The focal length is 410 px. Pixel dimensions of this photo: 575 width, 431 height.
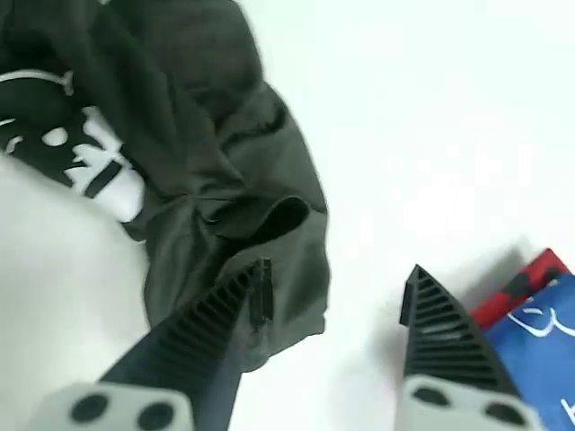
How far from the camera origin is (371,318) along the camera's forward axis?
272 mm

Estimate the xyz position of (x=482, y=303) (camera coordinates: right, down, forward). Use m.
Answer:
(0.134, 0.061, 0.275)

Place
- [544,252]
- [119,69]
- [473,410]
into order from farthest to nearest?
1. [544,252]
2. [119,69]
3. [473,410]

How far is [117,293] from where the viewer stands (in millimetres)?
242

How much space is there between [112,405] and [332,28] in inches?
10.20

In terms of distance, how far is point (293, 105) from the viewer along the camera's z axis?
26.4 cm

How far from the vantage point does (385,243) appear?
10.81 inches

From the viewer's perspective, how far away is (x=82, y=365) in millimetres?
238

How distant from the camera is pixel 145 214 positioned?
0.230 m

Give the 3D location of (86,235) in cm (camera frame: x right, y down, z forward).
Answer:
(-11.5, 1.4, 24.0)

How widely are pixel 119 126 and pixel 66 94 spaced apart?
0.036 metres

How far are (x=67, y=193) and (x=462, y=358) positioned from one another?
227 millimetres

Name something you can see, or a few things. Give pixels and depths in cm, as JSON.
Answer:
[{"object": "black shirt", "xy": [207, 118], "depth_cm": 24.1}]

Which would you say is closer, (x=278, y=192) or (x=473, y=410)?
(x=473, y=410)

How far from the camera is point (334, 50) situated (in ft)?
0.885

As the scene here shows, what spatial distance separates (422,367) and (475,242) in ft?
0.745

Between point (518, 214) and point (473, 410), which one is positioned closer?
point (473, 410)

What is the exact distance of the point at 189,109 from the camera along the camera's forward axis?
237 millimetres
